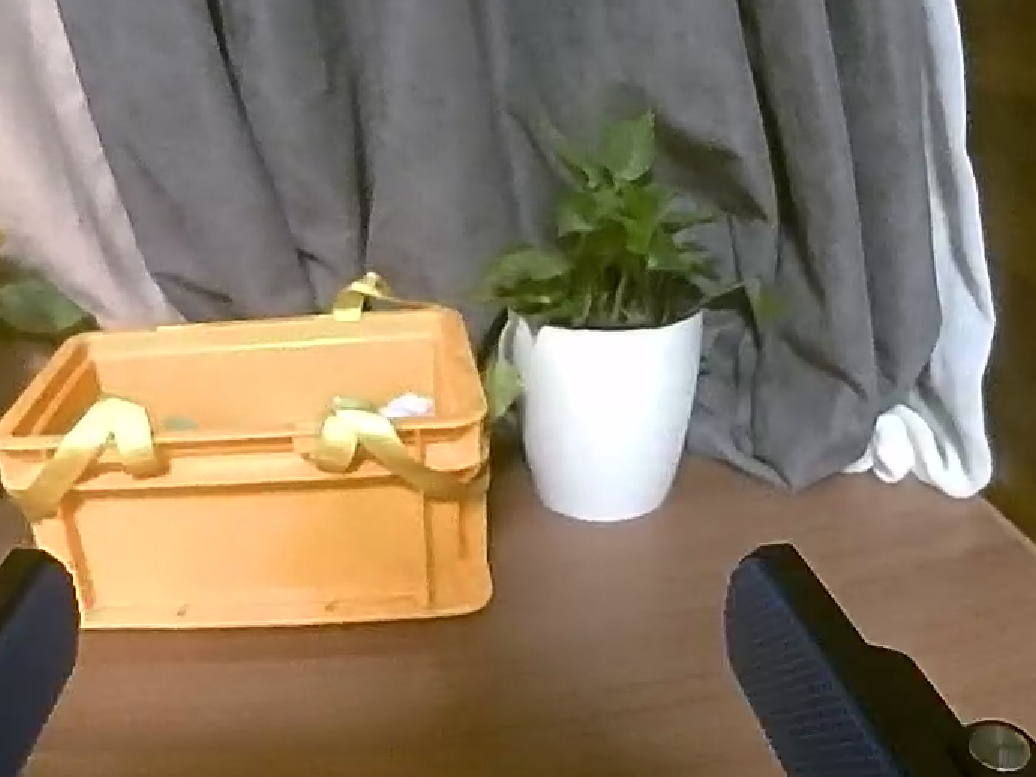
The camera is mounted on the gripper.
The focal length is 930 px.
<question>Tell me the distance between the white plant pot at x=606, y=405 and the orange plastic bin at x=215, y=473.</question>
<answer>26.0cm.</answer>
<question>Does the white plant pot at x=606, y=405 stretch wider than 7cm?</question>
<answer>Yes.</answer>
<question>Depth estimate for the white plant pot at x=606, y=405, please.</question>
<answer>60.1cm.</answer>
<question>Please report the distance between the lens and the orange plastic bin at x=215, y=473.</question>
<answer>50.6cm.</answer>
